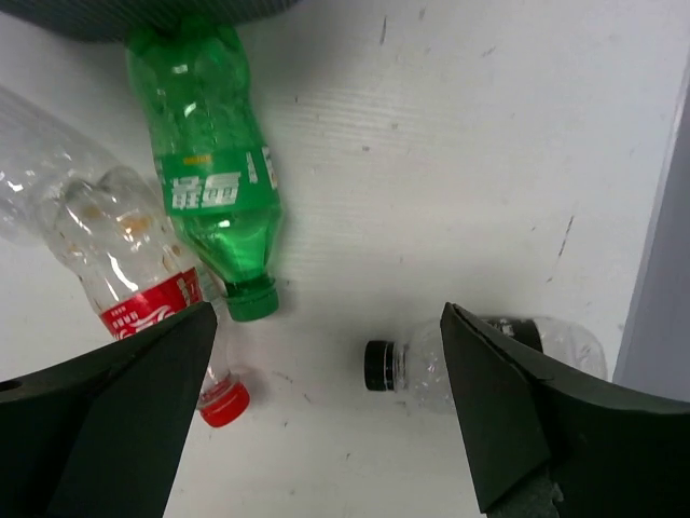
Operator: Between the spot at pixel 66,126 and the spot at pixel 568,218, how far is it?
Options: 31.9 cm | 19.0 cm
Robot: 31.9 cm
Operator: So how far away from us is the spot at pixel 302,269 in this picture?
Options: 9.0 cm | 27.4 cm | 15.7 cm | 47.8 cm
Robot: 27.4 cm
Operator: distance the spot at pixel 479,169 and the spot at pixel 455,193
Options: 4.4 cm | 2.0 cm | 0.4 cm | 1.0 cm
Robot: 2.0 cm
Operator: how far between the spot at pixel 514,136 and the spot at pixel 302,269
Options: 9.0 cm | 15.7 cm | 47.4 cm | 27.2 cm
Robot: 15.7 cm
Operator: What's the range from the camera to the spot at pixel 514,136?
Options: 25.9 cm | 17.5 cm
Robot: 25.9 cm
